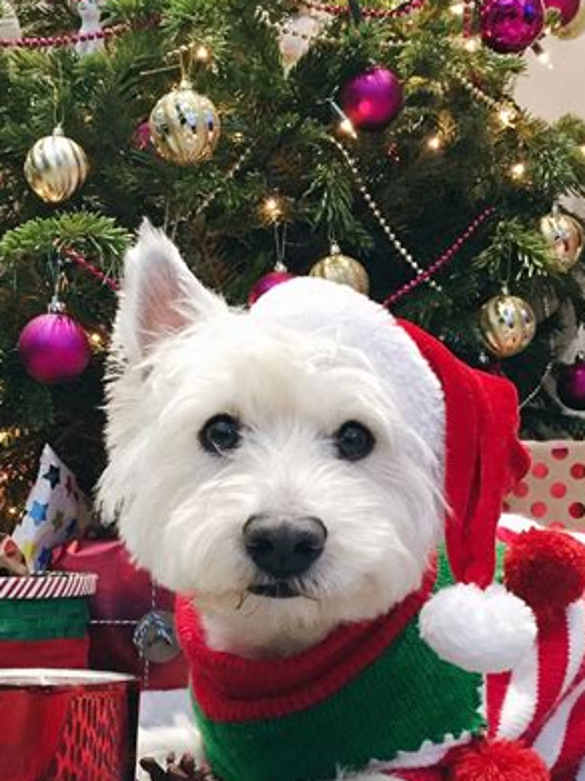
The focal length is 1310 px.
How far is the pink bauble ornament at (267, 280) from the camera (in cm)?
170.0
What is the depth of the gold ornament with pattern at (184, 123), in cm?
158.3
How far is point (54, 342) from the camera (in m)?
1.623
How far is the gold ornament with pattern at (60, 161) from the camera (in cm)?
161.0
